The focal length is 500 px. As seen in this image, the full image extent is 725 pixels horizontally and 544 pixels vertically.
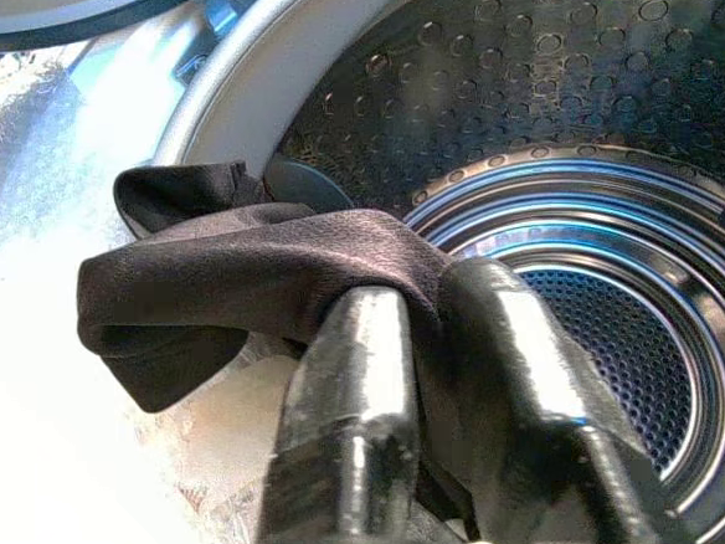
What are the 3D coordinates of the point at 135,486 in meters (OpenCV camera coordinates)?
(-0.079, 0.075, 0.172)

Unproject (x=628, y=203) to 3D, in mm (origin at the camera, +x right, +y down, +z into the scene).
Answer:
(342, -88, 648)

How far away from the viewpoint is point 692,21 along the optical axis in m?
0.442

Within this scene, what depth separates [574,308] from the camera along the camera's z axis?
0.684 metres

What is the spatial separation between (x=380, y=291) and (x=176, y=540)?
0.133m

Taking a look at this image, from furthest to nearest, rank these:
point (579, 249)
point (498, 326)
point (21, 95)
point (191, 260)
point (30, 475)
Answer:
point (579, 249) → point (21, 95) → point (30, 475) → point (191, 260) → point (498, 326)

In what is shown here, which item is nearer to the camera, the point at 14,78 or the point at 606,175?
the point at 14,78

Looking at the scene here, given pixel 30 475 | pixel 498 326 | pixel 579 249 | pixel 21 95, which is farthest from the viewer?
pixel 579 249

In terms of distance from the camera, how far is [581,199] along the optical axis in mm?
675

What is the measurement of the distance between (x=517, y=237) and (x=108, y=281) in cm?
65.7

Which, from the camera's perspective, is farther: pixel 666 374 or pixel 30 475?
pixel 666 374

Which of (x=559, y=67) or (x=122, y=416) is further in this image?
(x=559, y=67)

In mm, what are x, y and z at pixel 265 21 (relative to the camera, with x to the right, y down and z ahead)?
(-56, -143, 285)

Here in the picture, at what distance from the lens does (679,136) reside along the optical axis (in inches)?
22.38

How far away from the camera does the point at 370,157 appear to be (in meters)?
0.574

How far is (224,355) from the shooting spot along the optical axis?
0.157 m

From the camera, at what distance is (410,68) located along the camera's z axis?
479 mm

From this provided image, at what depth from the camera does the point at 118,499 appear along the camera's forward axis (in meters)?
0.171

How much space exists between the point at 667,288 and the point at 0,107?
697 mm

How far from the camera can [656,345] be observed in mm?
637

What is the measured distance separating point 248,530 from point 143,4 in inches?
10.54

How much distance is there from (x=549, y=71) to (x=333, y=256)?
1.696 ft

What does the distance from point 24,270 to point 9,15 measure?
0.131 m
